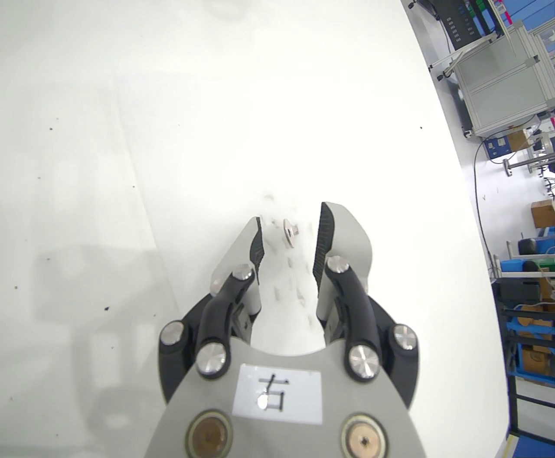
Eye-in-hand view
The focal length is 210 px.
Is it more than 6 cm from the camera to the small silver key at 290,232?
Answer:
yep
Tell me the distance from the viewpoint to the spot at 175,60.
Answer:
13 cm
How far back from the lens is the spot at 194,33?
Answer:
14 cm
